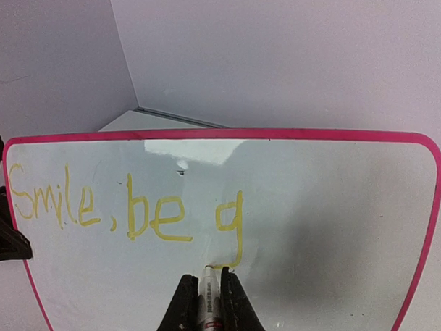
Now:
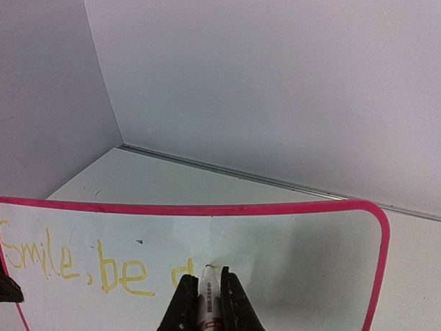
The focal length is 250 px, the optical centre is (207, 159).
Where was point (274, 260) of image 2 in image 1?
[334, 194]
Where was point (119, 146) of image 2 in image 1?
[134, 109]
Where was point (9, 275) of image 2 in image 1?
[17, 228]
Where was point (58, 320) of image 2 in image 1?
[71, 277]
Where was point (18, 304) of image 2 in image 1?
[26, 261]
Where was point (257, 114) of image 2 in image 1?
[282, 76]
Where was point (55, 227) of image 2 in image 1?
[76, 164]
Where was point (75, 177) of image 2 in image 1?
hidden
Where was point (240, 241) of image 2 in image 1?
[300, 170]
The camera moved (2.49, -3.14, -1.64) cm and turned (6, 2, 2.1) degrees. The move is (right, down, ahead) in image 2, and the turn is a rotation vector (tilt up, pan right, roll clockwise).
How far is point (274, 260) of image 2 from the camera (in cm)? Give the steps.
Match in image 1: (334, 194)
Lens distortion: too large to triangulate
Depth by eye ~ 13.8 cm
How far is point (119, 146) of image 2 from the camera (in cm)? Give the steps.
Match in image 1: (134, 109)
Lens distortion: small
Corrected for the turn = (134, 109) rotated by (-6, -2, -2.1) degrees = (124, 138)
Parallax in y = 138 - 146 = -8 px, too small to triangulate
Depth by eye ~ 88.2 cm
